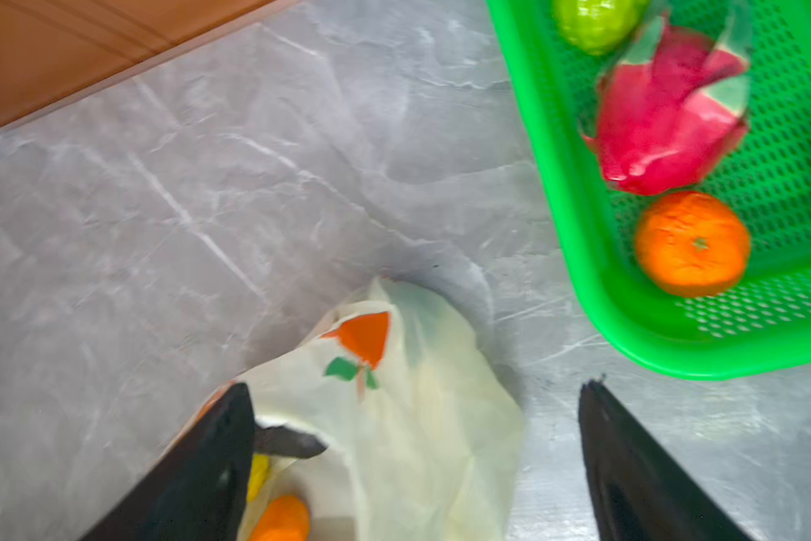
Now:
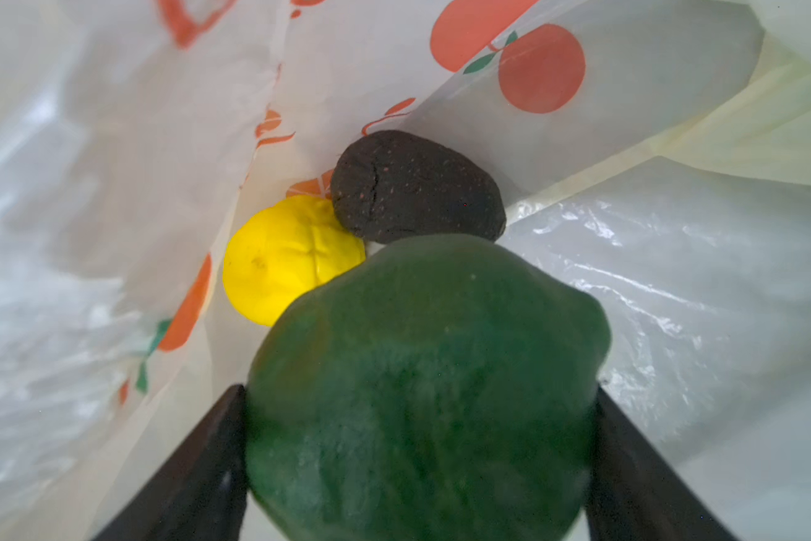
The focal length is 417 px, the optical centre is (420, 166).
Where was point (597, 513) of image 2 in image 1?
on the gripper
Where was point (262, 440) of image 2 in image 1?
moved
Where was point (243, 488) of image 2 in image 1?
on the gripper
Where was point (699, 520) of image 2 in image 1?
on the gripper
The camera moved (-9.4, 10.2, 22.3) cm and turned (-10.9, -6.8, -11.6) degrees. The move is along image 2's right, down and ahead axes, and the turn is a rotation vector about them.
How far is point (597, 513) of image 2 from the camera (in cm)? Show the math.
In image 1: it moves with the camera, so can't triangulate
Depth by eye: about 8.4 cm
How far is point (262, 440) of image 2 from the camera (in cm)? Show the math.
In image 1: it moved, so can't triangulate
Depth by eye: about 7.6 cm
